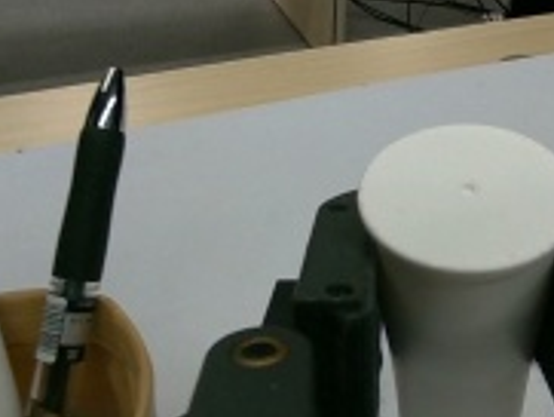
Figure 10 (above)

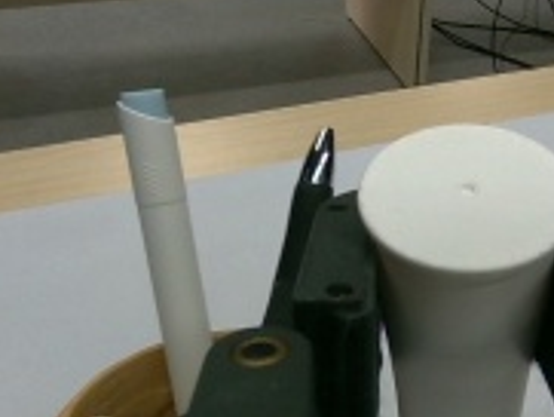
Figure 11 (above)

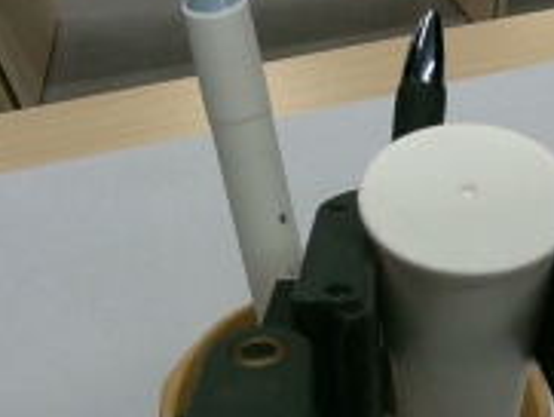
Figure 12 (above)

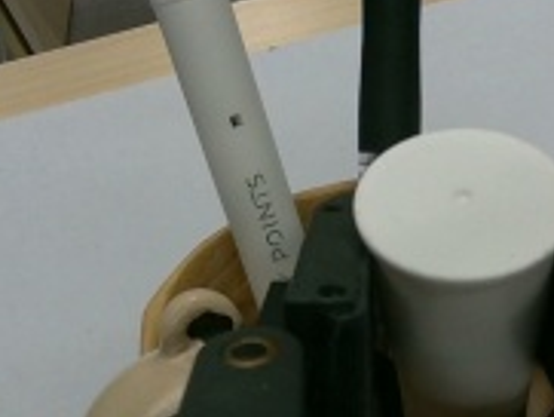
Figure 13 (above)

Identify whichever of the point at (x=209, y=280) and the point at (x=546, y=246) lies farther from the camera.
the point at (x=209, y=280)
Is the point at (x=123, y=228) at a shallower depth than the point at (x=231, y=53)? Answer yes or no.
no
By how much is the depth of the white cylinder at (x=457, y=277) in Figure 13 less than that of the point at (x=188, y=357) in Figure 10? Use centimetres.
19.4cm
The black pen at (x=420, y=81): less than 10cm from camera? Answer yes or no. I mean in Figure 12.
no
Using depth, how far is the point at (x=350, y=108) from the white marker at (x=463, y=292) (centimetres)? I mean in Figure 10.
roughly 34.0cm
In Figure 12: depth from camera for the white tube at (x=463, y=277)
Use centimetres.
roughly 7.5cm
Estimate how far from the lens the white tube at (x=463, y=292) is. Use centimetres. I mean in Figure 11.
roughly 7.8cm
